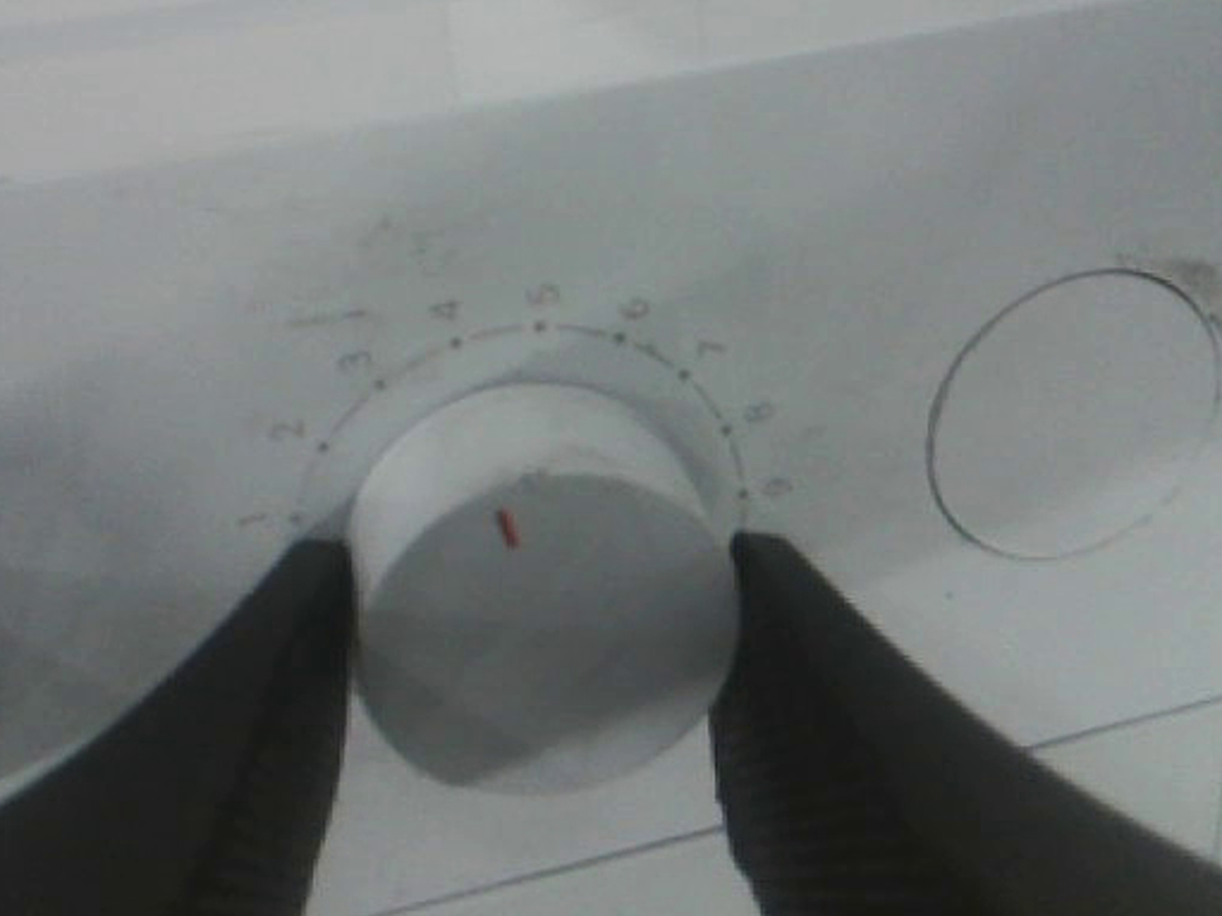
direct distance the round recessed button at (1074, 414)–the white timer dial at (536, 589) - 6.7 centimeters.
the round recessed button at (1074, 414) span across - 3.6 centimeters.
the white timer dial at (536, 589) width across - 3.4 centimeters.
